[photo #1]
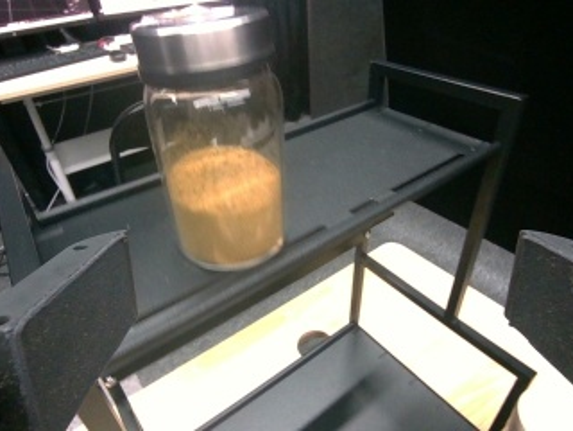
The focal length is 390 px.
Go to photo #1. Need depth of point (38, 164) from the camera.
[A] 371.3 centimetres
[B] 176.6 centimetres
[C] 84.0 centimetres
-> B
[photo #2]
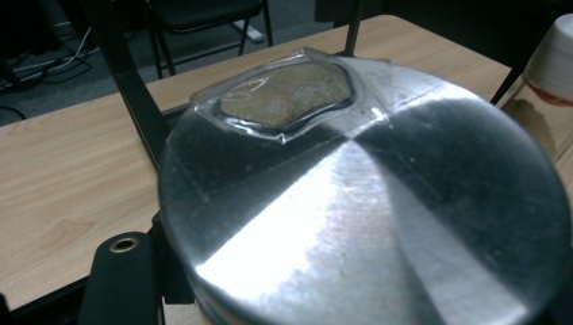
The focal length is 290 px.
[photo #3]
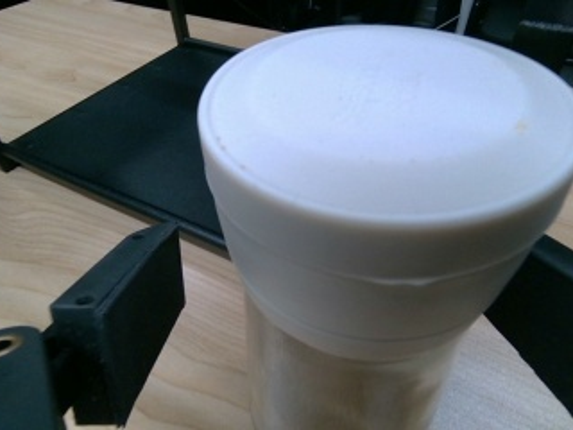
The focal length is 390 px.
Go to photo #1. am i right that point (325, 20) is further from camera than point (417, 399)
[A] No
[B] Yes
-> B
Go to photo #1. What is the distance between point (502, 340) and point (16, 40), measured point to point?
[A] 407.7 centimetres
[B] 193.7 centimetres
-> B
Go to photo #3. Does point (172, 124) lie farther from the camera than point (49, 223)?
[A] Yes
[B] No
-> A
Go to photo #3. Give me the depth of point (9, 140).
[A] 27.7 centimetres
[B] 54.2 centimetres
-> A
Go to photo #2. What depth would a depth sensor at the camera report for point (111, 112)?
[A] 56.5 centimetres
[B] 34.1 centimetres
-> B
